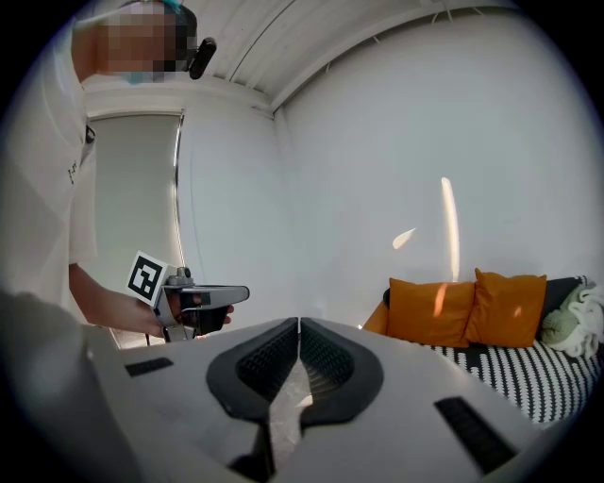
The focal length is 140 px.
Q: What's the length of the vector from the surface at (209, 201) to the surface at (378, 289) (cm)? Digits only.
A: 141.5
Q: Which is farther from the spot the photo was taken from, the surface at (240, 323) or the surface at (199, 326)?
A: surface at (240, 323)
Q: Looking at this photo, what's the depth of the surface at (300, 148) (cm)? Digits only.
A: 126.8
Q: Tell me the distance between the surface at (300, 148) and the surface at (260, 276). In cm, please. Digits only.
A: 127.4
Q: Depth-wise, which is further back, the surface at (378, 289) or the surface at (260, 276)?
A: surface at (260, 276)
